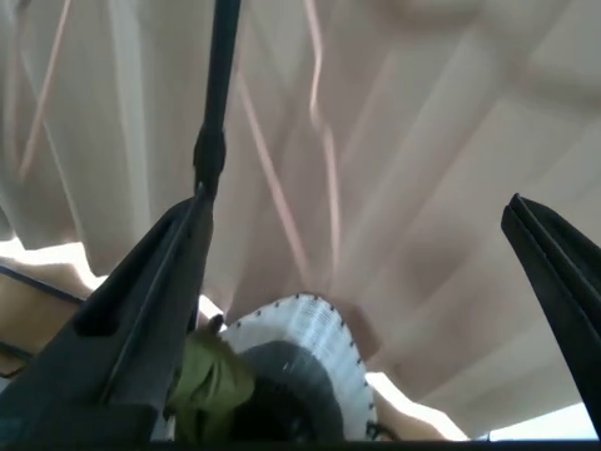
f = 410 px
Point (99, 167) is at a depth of 0.80 m.
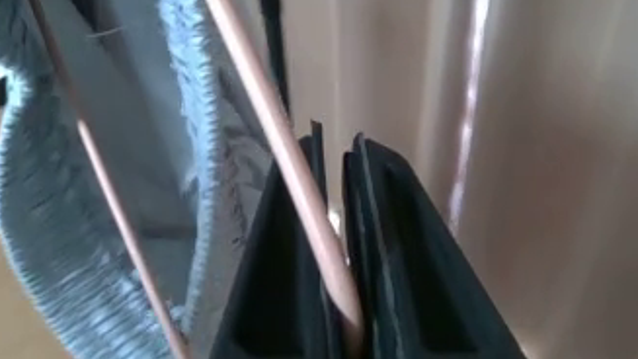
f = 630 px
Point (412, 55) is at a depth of 0.80 m.
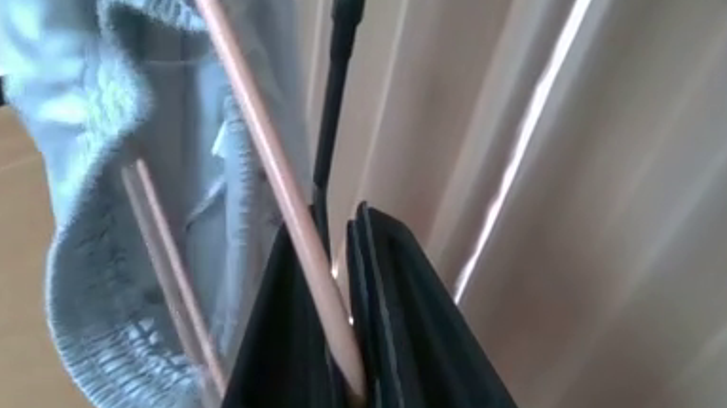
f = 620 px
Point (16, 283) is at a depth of 1.32 m.
